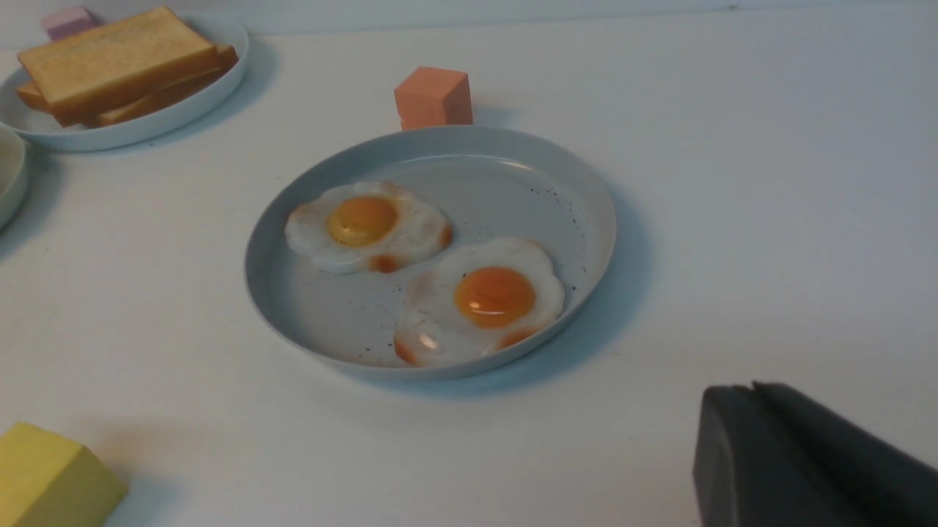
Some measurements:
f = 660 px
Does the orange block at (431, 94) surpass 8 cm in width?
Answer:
No
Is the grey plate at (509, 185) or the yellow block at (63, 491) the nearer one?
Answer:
yellow block
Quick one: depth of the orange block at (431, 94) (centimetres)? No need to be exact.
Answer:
40
